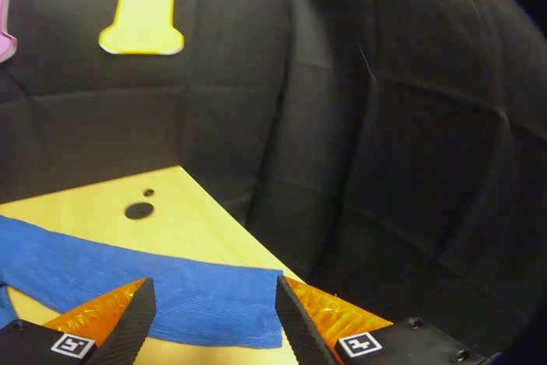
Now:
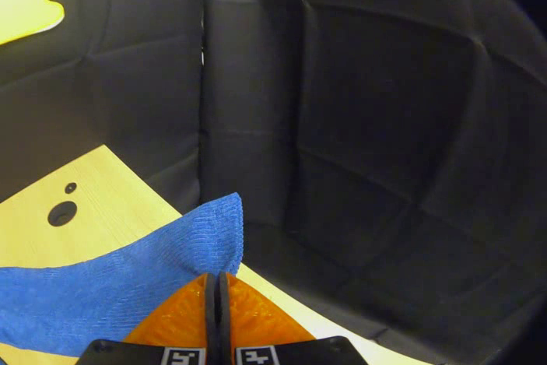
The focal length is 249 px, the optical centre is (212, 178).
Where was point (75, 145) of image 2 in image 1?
[155, 160]
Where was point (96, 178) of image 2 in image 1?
[174, 192]
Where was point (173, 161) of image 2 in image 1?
[232, 197]
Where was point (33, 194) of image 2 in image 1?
[109, 189]
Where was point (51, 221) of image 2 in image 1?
[127, 214]
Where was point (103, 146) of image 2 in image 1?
[178, 167]
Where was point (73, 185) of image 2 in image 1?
[151, 191]
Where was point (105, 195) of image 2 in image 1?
[183, 208]
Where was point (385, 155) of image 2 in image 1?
[415, 214]
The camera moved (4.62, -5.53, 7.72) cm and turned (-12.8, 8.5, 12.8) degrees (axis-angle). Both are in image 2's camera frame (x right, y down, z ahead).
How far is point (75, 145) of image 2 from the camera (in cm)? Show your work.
Match in image 1: (155, 160)
Lens distortion: too large to triangulate
Estimated depth ~ 45.6 cm
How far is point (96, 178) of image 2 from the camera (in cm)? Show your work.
Match in image 1: (174, 192)
Lens distortion: too large to triangulate
Estimated depth ~ 40.1 cm
